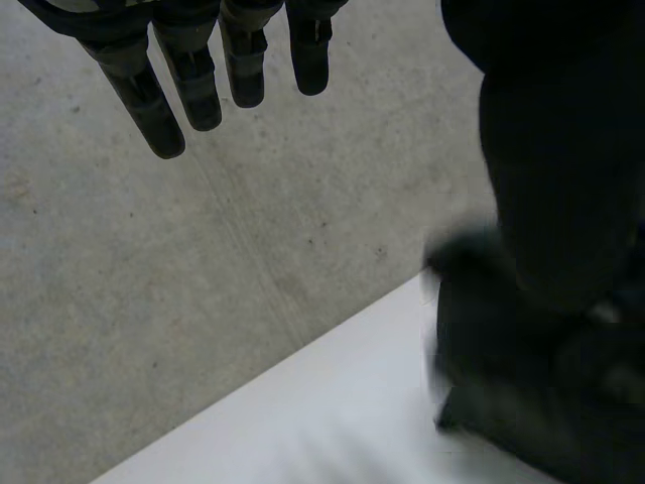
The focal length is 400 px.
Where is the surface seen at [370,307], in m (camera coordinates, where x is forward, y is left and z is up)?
(0.706, -0.083, -0.110)

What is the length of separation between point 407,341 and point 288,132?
0.407 metres

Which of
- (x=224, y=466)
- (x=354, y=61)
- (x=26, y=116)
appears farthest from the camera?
(x=354, y=61)

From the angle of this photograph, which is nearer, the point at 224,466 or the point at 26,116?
the point at 224,466

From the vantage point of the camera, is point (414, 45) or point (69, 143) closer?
point (69, 143)

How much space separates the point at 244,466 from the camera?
1.291 ft

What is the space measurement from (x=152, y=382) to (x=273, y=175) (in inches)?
14.81

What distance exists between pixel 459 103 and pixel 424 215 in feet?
0.835

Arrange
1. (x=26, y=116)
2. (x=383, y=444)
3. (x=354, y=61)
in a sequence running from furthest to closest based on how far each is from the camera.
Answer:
(x=354, y=61) > (x=26, y=116) > (x=383, y=444)

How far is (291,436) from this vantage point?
0.406 metres

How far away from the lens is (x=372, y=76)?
751mm

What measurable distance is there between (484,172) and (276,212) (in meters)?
0.459

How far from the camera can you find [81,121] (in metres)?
0.577

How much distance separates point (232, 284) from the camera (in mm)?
639

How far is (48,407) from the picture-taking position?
543mm

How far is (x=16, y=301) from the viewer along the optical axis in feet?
1.762

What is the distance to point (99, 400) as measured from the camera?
1.852ft

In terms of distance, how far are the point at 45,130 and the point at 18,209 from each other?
0.118 meters

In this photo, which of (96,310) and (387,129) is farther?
(387,129)

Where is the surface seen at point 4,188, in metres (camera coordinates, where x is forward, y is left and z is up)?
(0.540, 0.439, 0.079)

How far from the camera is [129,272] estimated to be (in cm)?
58.8

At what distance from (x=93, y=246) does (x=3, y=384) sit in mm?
213

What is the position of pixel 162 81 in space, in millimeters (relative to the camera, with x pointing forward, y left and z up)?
(618, 253, 259)
